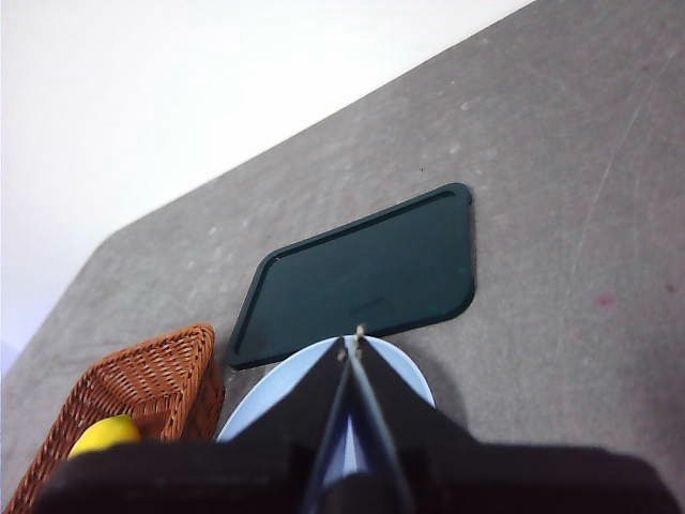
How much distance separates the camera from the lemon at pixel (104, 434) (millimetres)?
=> 442 millimetres
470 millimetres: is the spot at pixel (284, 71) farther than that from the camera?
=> yes
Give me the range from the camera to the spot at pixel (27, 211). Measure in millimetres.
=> 1054 millimetres
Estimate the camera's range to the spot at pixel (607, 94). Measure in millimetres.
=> 445 millimetres
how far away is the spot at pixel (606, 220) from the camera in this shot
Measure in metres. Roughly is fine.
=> 0.35 metres
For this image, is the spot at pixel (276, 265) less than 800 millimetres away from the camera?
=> yes
